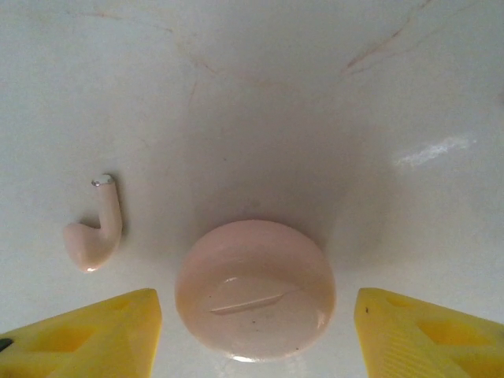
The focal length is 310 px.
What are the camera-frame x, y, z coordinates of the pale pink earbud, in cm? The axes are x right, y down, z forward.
(-5.1, 1.8, 9.7)

